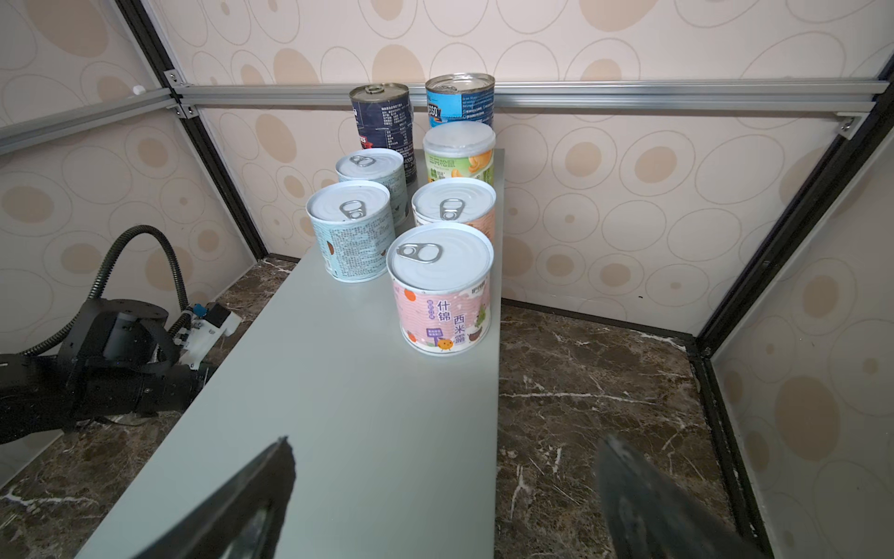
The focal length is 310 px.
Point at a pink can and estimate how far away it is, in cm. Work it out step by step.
Position in the image: (442, 255)
Edge pixels: (432, 223), (460, 351)
Apparent size = sqrt((460 - 432)^2 + (351 - 223)^2) = 131 px
True size: about 9.3 cm
Distance from the camera = focal length * true size / apparent size = 310 * 9.3 / 131 = 22.0 cm
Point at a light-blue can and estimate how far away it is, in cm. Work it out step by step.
Position in the image: (349, 210)
Edge pixels: (346, 181), (357, 281)
Apparent size = sqrt((357 - 346)^2 + (281 - 181)^2) = 101 px
True size: about 9.4 cm
Distance from the camera = focal length * true size / apparent size = 310 * 9.4 / 101 = 28.9 cm
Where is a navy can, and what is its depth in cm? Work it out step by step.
Position in the image: (383, 109)
Edge pixels: (359, 139), (412, 130)
Apparent size = sqrt((412 - 359)^2 + (139 - 130)^2) = 54 px
True size: about 6.6 cm
Distance from the camera = focal length * true size / apparent size = 310 * 6.6 / 54 = 37.9 cm
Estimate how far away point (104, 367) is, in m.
0.339
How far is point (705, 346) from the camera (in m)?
0.654
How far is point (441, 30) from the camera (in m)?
0.491
